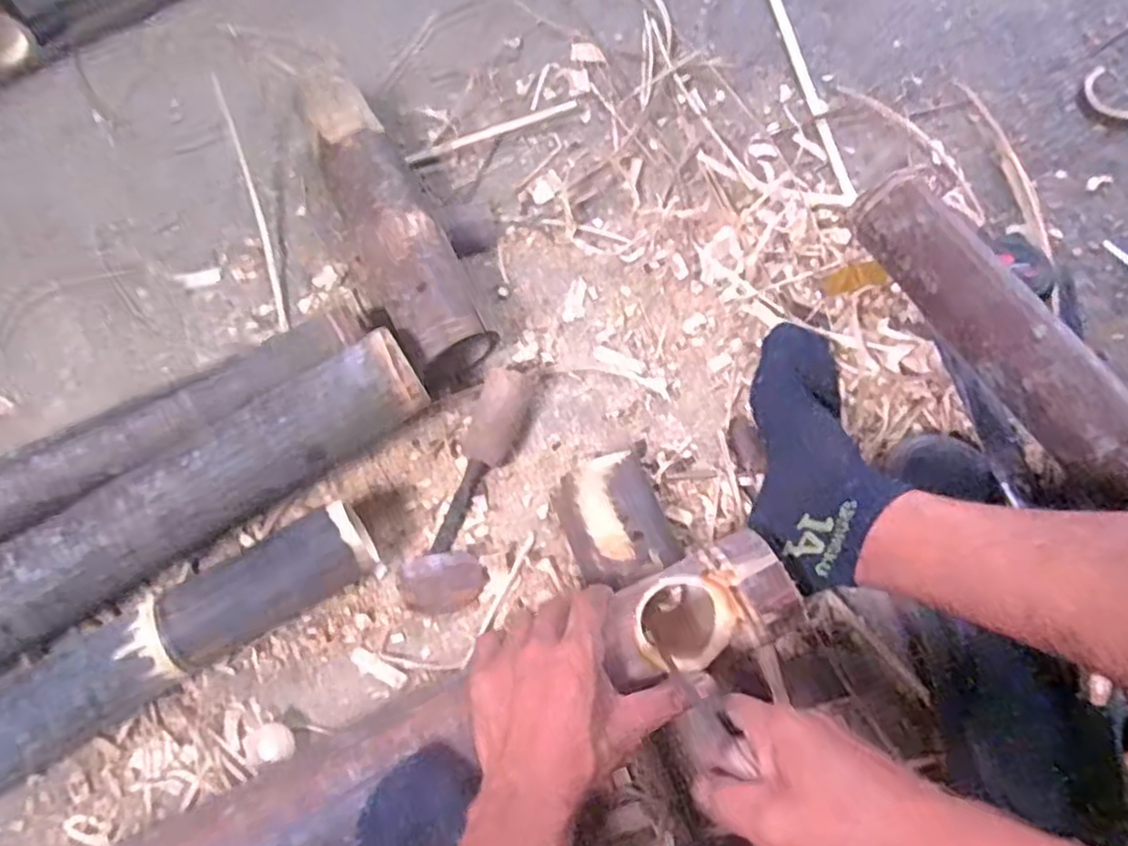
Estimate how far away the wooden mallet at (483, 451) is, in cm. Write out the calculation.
Edge pixels: (530, 377), (424, 614)
Physical size ≈ 21.6 cm
Size in pixels = √((530 − 424)² + (614 − 377)²) = 260 px
Focal length ≈ 710 px
Distance from the camera = focal length × physical size ÷ size in pixels = 710 × 21.6 ÷ 260 = 59.0 cm
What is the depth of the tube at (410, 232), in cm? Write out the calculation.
Edge pixels: (311, 72), (465, 382)
Physical size ≈ 31.9 cm
Size in pixels = √((465 − 311)² + (382 − 72)²) = 346 px
Distance from the camera = focal length × physical size ÷ size in pixels = 710 × 31.9 ÷ 346 = 65.5 cm
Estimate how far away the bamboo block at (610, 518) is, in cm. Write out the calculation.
Edge pixels: (580, 462), (637, 581)
Physical size ≈ 10.7 cm
Size in pixels = √((637 − 580)² + (581 − 462)²) = 132 px
Distance from the camera = focal length × physical size ÷ size in pixels = 710 × 10.7 ÷ 132 = 57.6 cm
